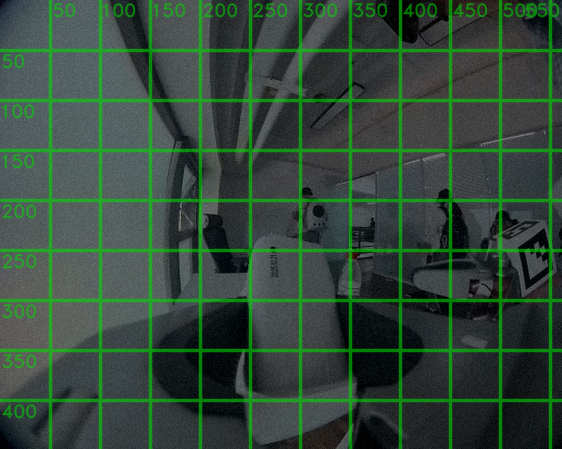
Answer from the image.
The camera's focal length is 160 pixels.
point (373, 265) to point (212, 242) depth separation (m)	1.59
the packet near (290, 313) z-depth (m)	0.07
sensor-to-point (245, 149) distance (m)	1.91
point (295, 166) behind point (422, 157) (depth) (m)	1.43
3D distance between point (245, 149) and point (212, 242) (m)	1.23
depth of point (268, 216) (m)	3.27
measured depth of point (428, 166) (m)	2.00
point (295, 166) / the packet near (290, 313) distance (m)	3.70
